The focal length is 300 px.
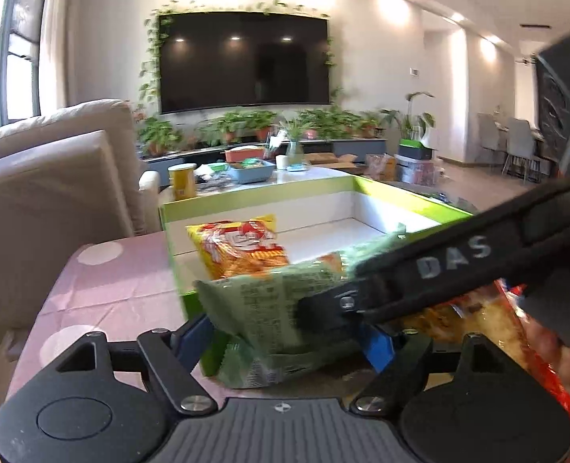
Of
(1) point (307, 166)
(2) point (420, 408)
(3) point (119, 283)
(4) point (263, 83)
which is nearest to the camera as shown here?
(2) point (420, 408)

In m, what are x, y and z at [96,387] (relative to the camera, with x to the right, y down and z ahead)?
(-0.046, 0.037, 0.054)

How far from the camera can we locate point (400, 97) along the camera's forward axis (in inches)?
118.25

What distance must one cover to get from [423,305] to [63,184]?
512mm

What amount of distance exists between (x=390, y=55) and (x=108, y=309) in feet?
11.586

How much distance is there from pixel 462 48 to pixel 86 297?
483.0 cm

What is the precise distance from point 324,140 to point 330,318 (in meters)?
2.689

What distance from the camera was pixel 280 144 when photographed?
4.497ft

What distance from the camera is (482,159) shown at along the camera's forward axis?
3839mm

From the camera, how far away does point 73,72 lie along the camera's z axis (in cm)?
164.4

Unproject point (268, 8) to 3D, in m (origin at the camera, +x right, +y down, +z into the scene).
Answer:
(-0.141, -2.037, 2.173)

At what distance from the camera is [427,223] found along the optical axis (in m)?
0.319

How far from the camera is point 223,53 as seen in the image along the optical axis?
2.185 meters

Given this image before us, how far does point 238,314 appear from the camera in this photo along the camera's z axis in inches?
4.96

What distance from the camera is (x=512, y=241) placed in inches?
2.57

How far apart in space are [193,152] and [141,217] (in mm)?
1697

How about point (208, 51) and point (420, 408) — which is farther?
point (208, 51)

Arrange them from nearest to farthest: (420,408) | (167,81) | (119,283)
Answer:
1. (420,408)
2. (119,283)
3. (167,81)

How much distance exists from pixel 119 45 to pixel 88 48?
0.281 meters

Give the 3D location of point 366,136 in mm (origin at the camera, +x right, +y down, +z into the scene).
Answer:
(814, -958, 2810)

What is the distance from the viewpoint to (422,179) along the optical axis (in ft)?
8.773

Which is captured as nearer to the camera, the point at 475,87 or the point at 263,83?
the point at 263,83

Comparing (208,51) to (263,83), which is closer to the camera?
(208,51)
